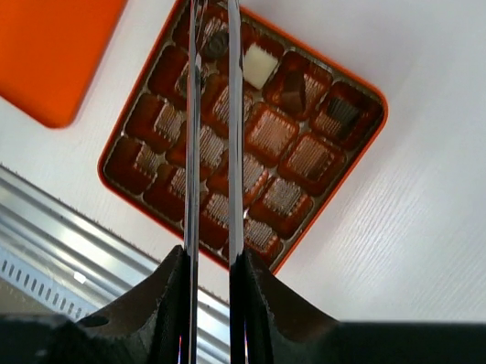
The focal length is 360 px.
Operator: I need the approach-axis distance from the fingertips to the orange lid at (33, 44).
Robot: 11.0 in from the fingertips.
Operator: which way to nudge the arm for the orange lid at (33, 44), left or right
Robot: Left.
